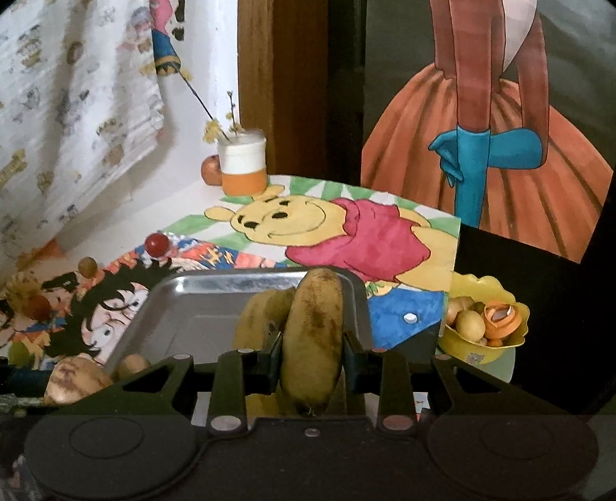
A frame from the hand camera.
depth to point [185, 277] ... 274mm
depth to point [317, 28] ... 512mm
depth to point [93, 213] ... 377mm
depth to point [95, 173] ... 339mm
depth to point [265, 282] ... 269mm
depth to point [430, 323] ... 213mm
